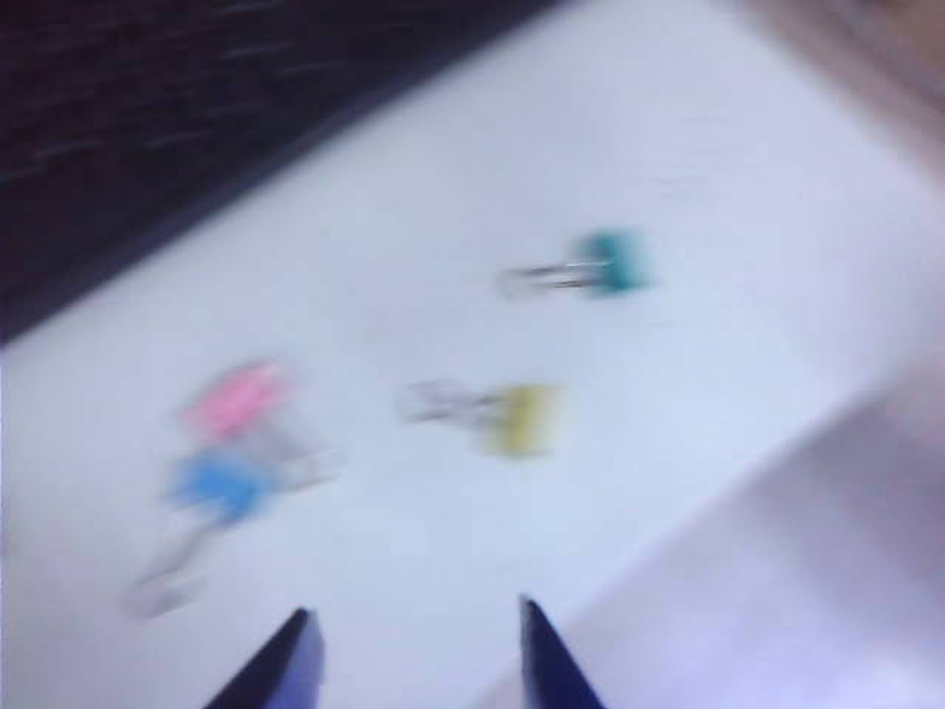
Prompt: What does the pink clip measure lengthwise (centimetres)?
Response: 3.3 centimetres.

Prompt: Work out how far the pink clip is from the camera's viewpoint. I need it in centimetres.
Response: 23.3 centimetres.

